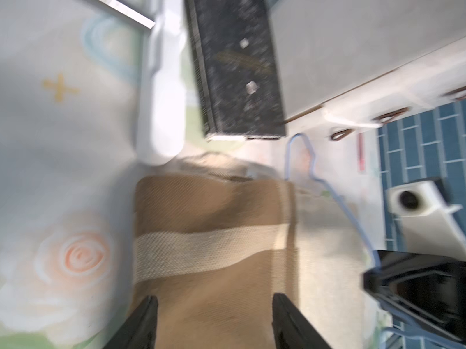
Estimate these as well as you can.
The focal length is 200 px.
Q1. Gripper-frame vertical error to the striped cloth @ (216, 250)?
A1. 1.5 in down.

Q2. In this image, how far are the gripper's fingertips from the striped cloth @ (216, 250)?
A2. 3.1 in.

